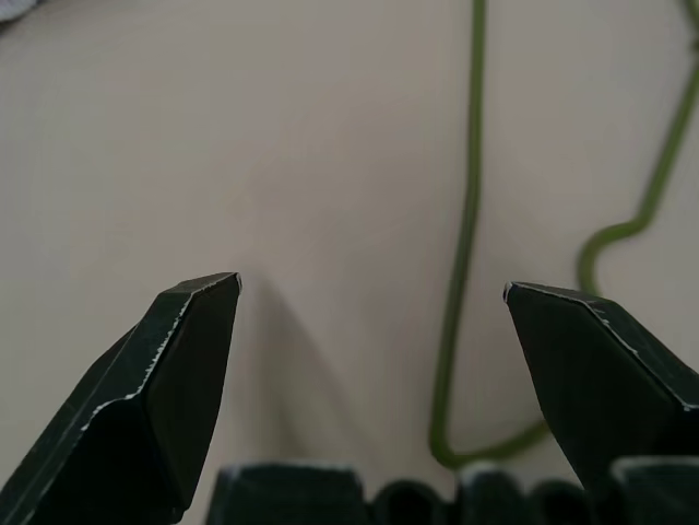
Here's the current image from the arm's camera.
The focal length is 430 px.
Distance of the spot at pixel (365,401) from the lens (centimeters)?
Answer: 11.8 centimeters
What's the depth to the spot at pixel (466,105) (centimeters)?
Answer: 15.6 centimeters
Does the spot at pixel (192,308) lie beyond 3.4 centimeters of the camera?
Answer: yep
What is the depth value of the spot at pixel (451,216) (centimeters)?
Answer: 14.0 centimeters
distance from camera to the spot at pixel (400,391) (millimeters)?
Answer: 119 millimeters
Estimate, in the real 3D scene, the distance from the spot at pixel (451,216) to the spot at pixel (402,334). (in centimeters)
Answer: 4.2 centimeters
